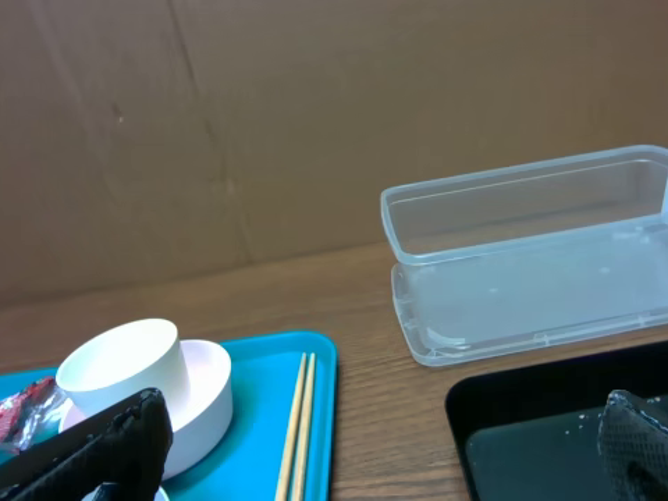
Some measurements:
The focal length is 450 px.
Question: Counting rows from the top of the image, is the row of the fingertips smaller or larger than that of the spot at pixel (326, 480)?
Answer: smaller

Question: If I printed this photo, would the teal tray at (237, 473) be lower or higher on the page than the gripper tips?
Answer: lower

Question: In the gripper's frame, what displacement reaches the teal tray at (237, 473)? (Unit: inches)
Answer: 4.1 inches to the left / 8.0 inches down / 5.8 inches forward

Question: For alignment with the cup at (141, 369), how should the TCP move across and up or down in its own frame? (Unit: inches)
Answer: 6.2 inches to the left / 4.7 inches down

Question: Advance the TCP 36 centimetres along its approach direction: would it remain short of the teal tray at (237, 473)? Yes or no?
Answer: no

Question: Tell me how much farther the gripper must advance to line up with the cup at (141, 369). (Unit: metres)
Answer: 0.158 metres

